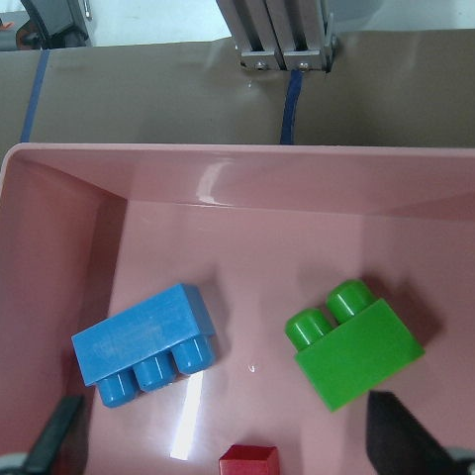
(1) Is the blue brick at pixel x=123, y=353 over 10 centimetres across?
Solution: no
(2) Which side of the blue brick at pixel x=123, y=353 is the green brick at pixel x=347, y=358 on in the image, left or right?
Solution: right
